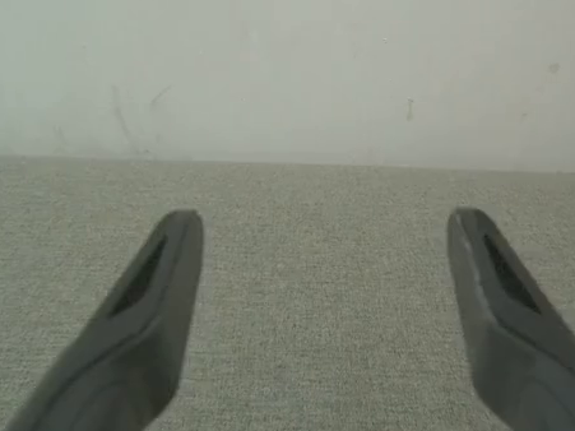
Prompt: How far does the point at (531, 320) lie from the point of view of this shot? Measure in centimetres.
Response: 8

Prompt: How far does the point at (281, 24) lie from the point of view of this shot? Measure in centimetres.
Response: 53

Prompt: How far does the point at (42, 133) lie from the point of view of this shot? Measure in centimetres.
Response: 60

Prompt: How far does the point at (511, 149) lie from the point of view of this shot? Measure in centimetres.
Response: 59

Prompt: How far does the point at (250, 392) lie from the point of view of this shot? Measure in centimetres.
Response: 26

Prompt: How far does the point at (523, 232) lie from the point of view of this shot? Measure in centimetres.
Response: 36

